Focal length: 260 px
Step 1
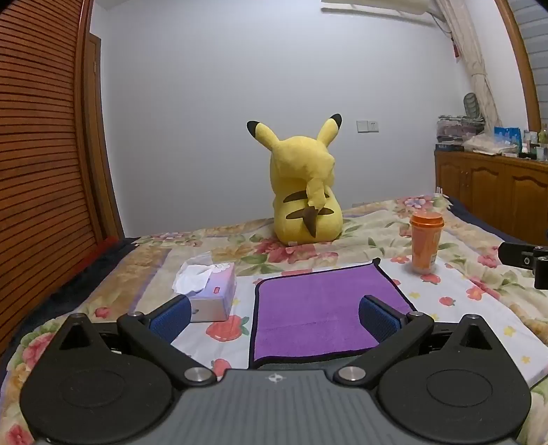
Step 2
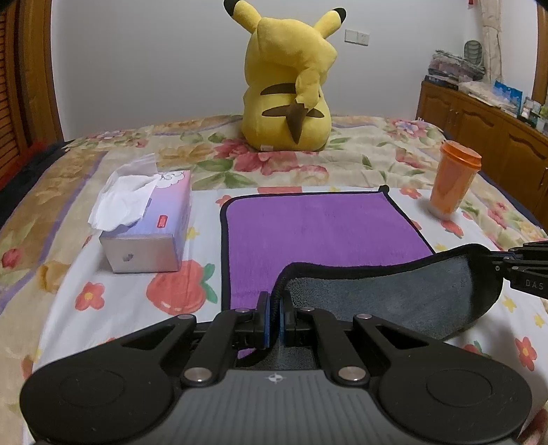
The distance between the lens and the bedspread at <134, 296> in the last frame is 0.24 m.
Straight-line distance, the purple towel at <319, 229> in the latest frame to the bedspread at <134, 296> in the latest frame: 0.25 m.
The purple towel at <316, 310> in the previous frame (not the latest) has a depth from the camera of 0.45 m.
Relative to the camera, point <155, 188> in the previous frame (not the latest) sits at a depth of 1.77 m.
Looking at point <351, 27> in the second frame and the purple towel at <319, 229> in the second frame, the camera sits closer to the purple towel at <319, 229> in the second frame.
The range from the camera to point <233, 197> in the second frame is 0.41 m.
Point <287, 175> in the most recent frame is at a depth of 0.53 m.
